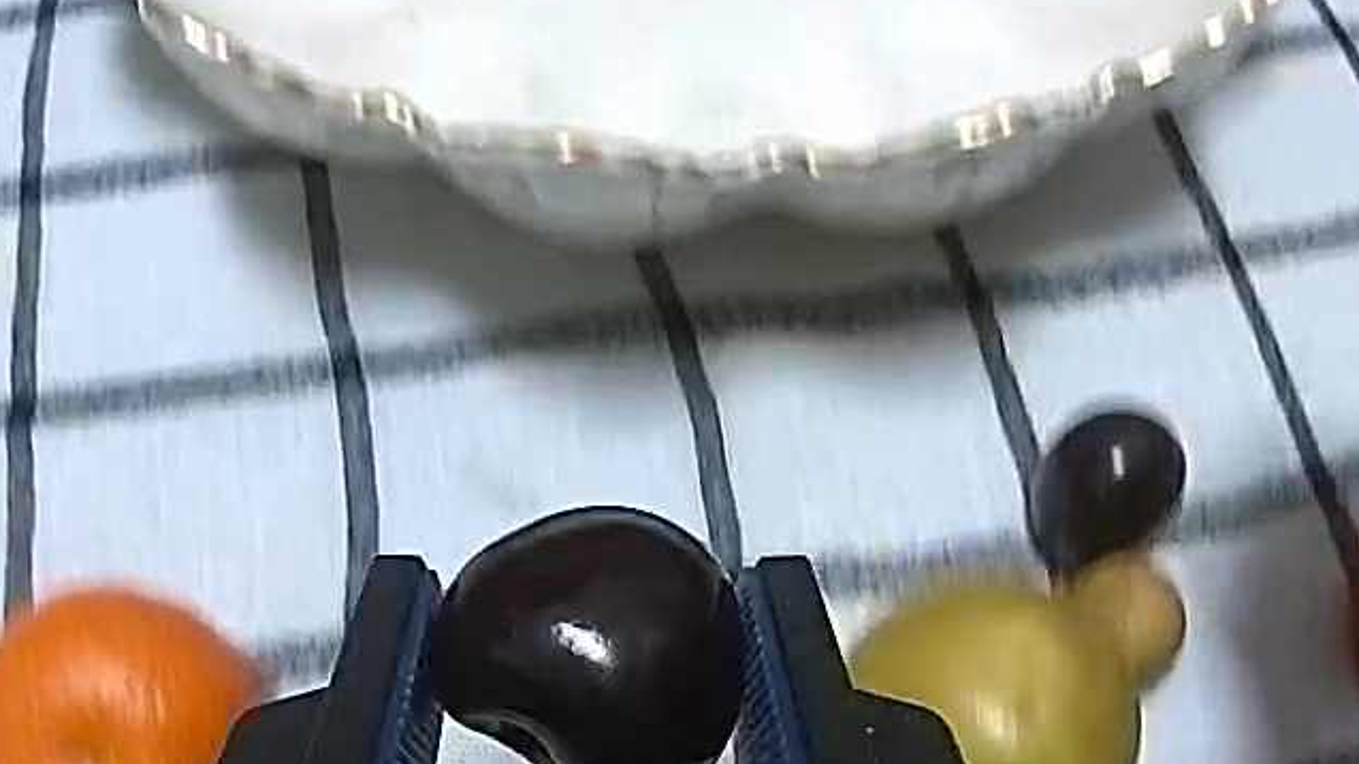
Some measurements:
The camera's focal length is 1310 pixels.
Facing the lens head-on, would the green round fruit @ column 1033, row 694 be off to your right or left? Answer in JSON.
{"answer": "left"}
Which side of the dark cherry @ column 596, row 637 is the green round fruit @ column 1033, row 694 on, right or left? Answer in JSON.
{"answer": "right"}
